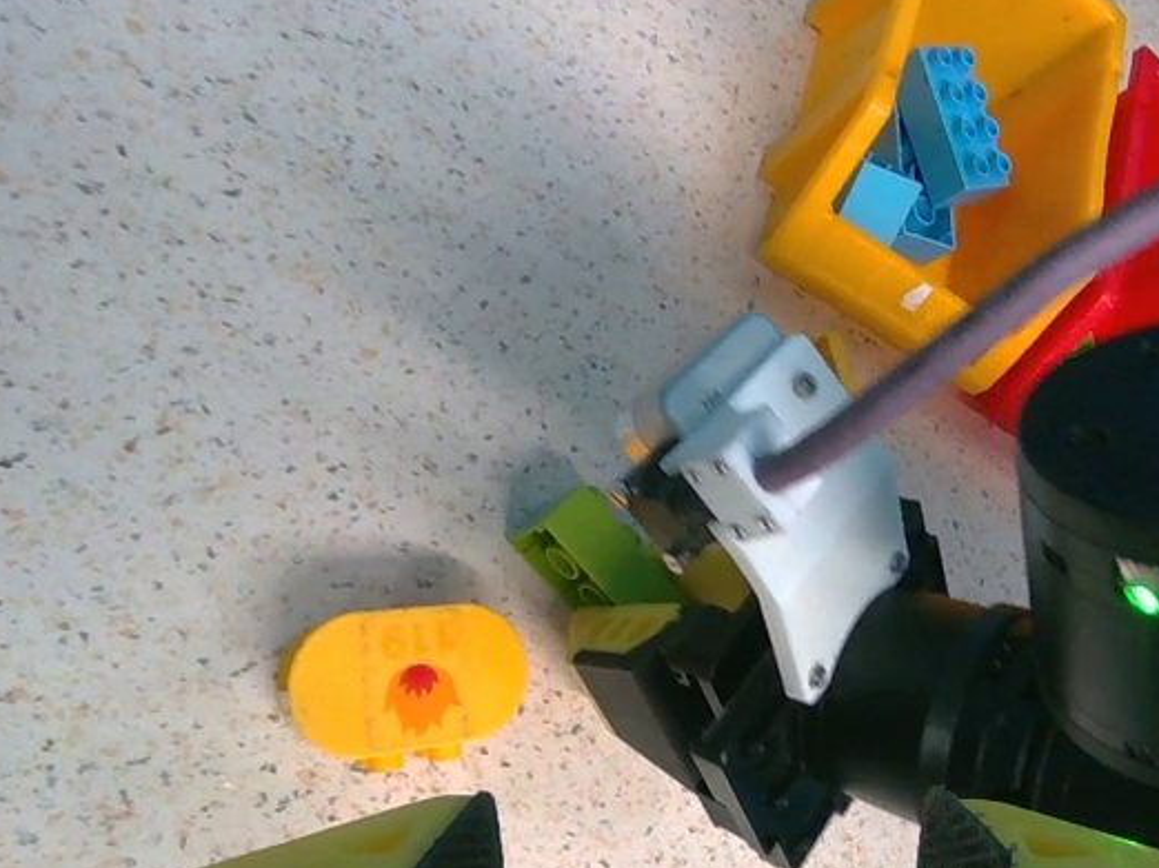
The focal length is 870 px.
The blue brick at <946, 120> is approximately 1.5 inches in width.
The span of the blue brick at <946, 120> along its longest direction is 2.6 inches.
